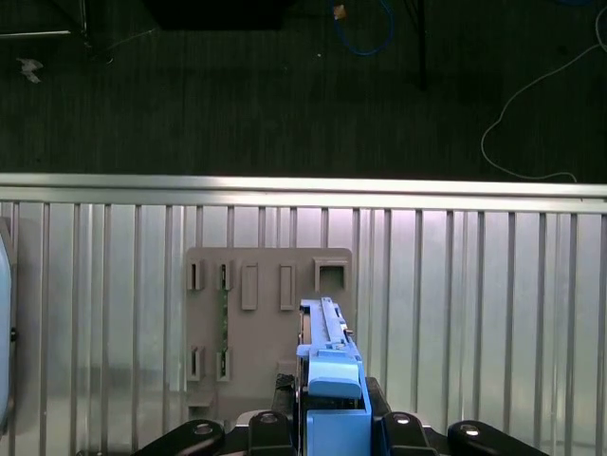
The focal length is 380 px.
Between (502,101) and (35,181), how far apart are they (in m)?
1.389

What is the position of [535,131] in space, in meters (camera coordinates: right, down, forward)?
(0.815, -0.356, 1.309)

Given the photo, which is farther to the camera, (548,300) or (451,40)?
(451,40)

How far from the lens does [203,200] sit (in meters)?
0.475

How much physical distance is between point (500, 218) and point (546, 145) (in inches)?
42.08

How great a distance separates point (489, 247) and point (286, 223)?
262 millimetres

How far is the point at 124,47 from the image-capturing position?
4.254 ft

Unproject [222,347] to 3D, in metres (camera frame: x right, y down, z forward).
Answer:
(-0.100, 0.140, 0.459)

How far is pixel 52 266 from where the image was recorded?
47.7 cm

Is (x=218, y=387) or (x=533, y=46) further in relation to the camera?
(x=533, y=46)

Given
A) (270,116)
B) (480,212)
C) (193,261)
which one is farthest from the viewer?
(270,116)

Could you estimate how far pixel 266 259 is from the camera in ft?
1.527

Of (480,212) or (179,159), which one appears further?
(179,159)

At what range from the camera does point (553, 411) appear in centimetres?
48.0

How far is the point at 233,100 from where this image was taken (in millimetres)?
1301

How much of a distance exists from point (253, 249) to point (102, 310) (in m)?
0.211

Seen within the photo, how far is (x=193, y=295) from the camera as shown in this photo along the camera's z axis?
0.468 m

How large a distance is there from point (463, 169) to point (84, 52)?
1.385m

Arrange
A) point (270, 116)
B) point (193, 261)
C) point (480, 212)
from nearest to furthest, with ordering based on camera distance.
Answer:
point (193, 261) < point (480, 212) < point (270, 116)

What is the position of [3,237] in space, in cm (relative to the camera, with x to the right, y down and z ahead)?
(-35.8, 0.6, 44.2)

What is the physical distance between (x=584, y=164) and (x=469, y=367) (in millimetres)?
1216

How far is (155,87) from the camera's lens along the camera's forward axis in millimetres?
1300

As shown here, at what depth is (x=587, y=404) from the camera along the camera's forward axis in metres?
0.480
